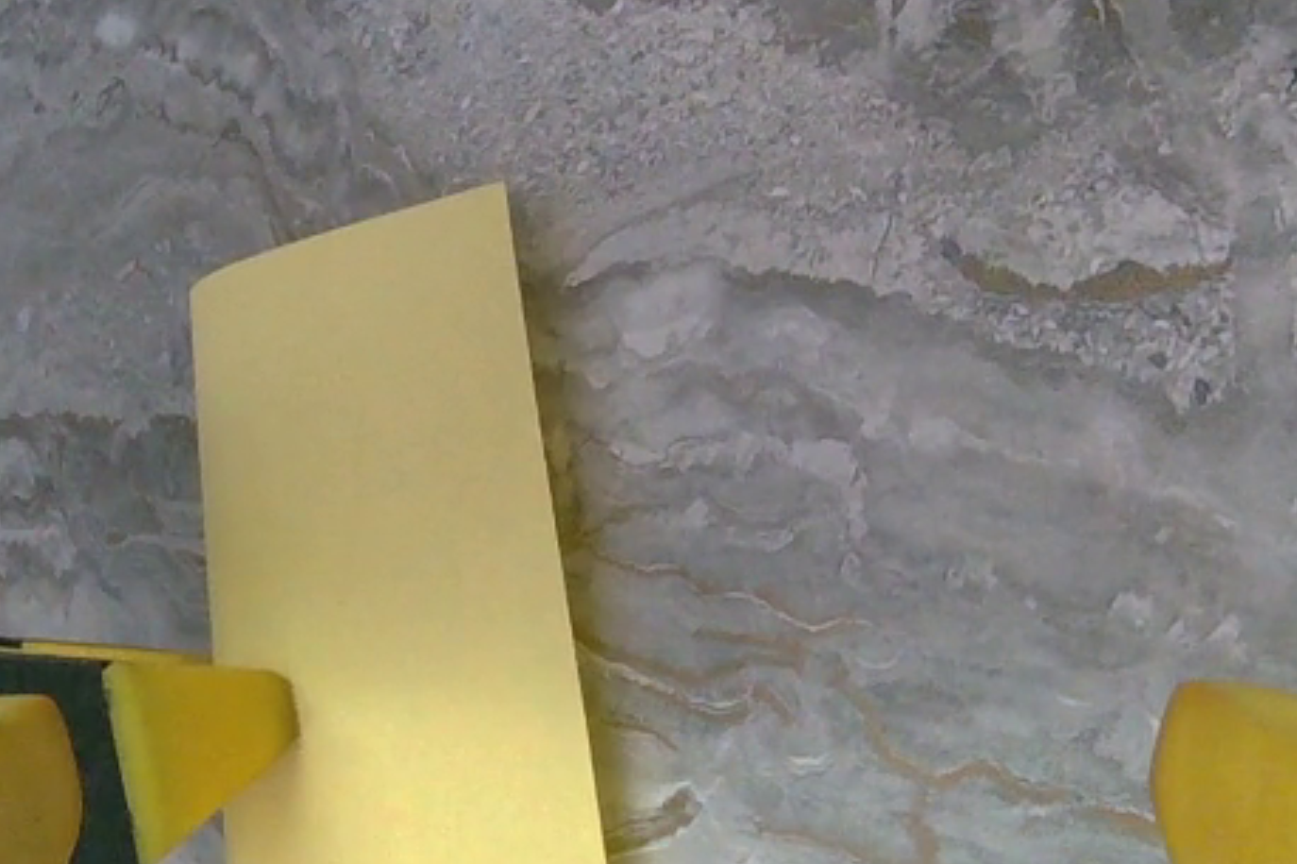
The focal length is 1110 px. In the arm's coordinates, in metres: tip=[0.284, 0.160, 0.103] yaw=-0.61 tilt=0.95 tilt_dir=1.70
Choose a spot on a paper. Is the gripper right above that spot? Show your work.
Paper: at (414, 856)
Where the gripper would land: (1039, 660)
Error right in the image: about -0.116 m
Error up in the image: about -0.040 m
Image right, in the arm's axes = (cos(yaw), sin(yaw)) = (cos(-0.61), sin(-0.61)) = (0.820, -0.573)
Image up, in the arm's axes = (-sin(yaw), cos(yaw)) = (0.573, 0.820)
Move = error right * image right + error up * image up = -0.116 * (0.820, -0.573) + (-0.040) * (0.573, 0.820) = (-0.118, 0.034) m
Target = tip + move = (0.284, 0.160) + (-0.118, 0.034) = (0.166, 0.194) m
Distance to move = sqrt((-0.118)^2 + 0.034^2) = 0.123 m
Lined up (within 0.02 m)? 0.123 >= 0.02, so no
